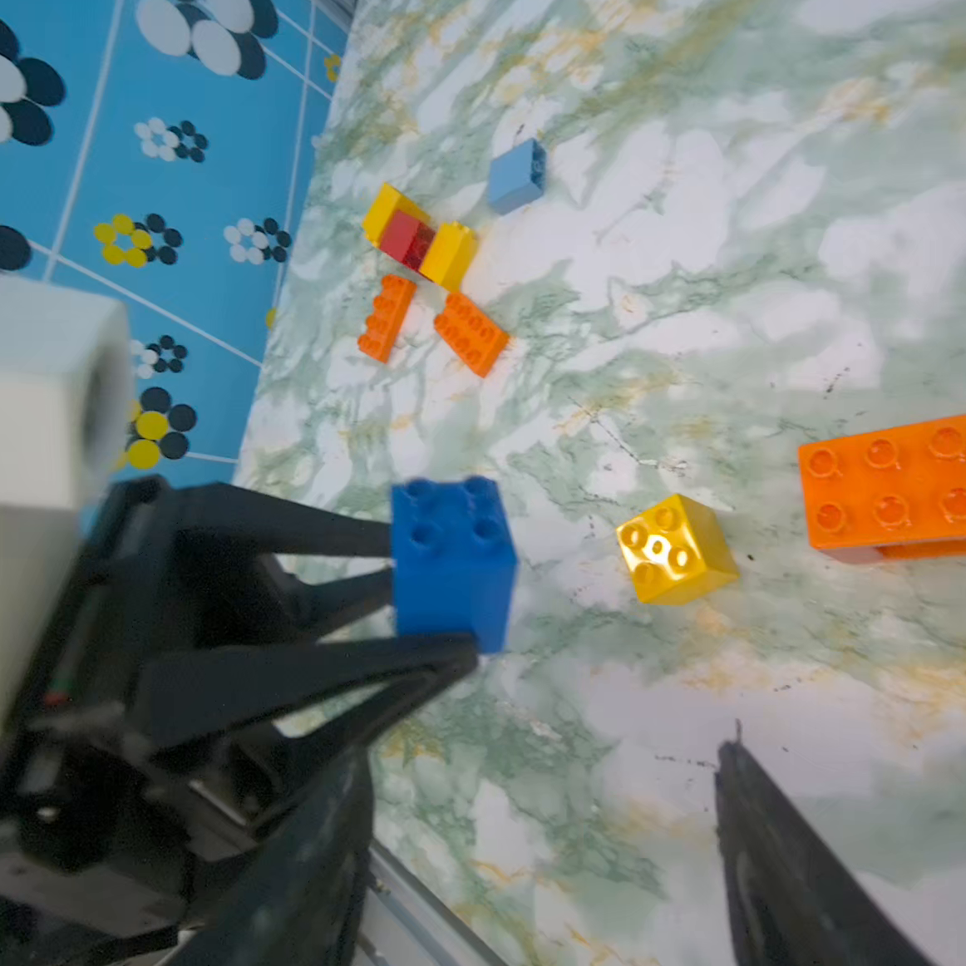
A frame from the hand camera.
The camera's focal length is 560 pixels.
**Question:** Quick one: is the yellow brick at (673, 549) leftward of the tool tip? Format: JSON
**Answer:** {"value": false}

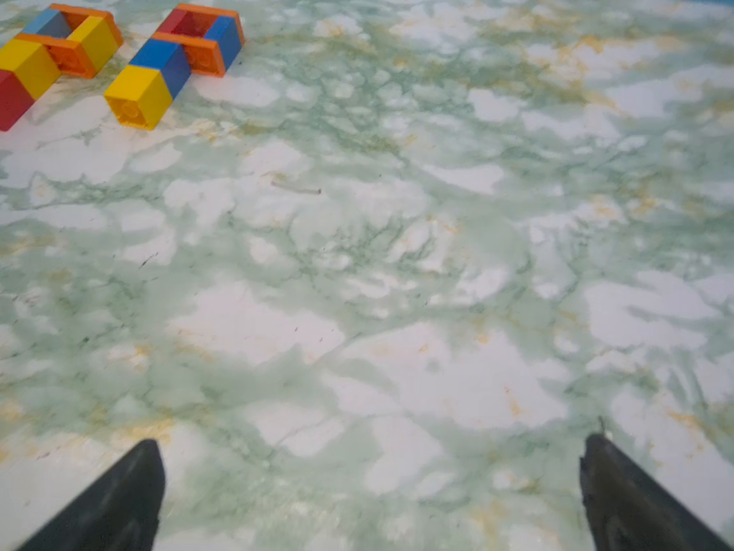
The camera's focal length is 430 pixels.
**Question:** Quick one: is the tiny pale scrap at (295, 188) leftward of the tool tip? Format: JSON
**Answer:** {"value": true}

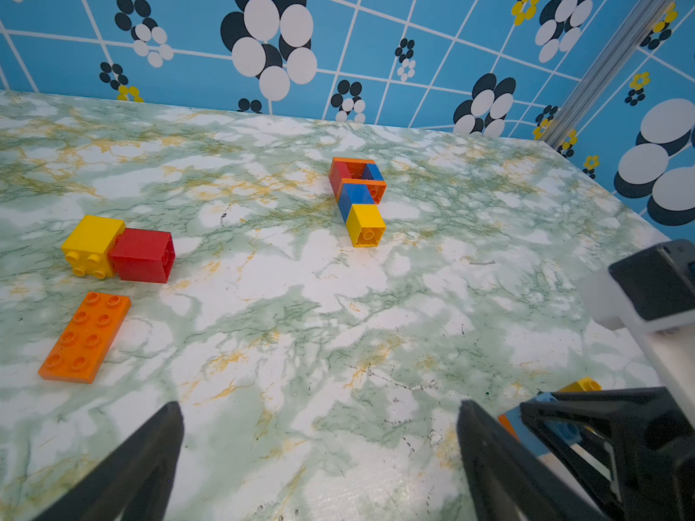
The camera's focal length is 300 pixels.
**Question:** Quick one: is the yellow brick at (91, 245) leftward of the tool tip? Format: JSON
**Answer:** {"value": true}

